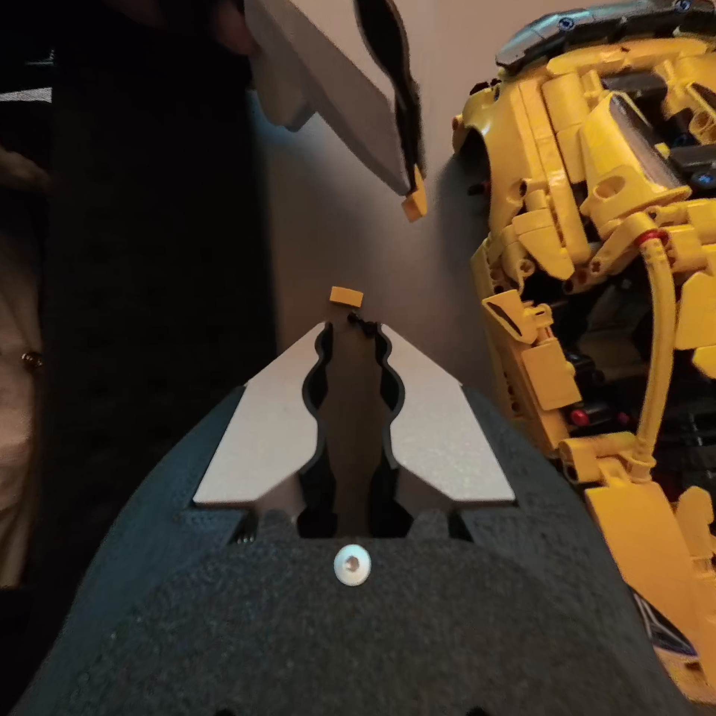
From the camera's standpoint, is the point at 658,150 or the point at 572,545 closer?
the point at 572,545

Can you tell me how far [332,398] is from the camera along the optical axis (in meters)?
0.153

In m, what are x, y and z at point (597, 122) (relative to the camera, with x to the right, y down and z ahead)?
(0.091, -0.089, 0.114)

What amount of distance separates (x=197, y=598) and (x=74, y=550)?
117 millimetres

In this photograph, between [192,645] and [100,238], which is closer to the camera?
[192,645]

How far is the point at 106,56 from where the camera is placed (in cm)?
16.2

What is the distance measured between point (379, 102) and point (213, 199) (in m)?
0.104

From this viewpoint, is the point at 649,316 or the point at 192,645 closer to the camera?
the point at 192,645

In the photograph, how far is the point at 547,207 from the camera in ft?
0.386

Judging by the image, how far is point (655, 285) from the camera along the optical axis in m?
0.092

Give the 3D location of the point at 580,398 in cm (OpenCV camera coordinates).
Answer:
(8.2, 1.5, 11.1)

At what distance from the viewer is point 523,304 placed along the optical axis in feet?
0.401

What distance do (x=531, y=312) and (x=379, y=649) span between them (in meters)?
0.115

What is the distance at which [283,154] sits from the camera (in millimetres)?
179

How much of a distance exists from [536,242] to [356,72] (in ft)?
0.276

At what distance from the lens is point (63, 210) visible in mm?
142

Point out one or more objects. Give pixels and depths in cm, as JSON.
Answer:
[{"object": "small yellow brick", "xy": [415, 201], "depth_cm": 10.1}, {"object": "grey table", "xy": [348, 240], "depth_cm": 16.9}]

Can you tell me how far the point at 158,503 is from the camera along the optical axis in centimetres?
6.2
